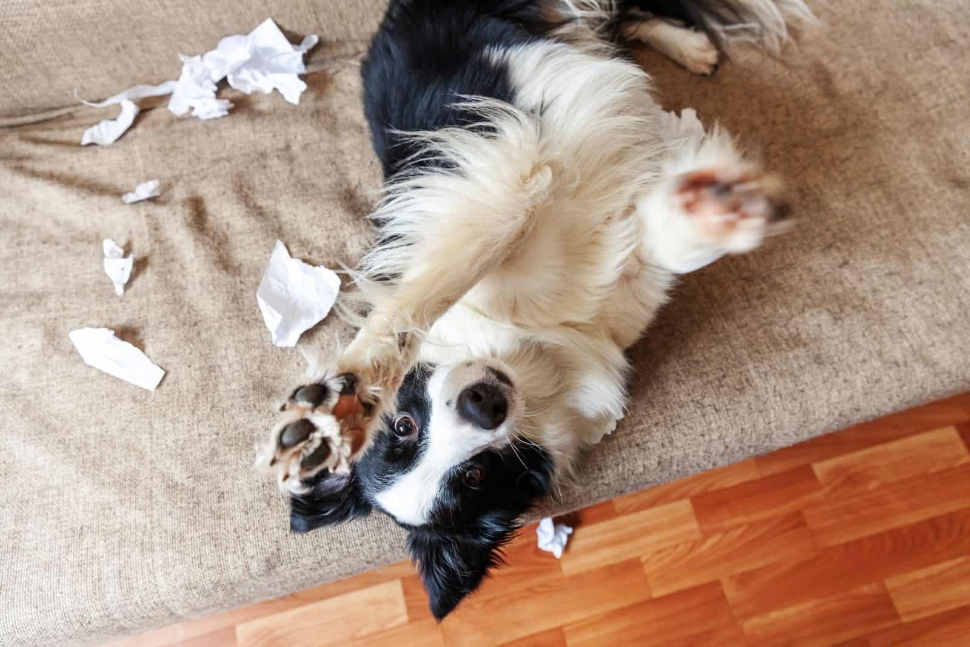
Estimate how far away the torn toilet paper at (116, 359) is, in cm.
74.5
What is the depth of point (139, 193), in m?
0.81
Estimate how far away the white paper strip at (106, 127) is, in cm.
83.3
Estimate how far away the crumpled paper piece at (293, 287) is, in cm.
75.5
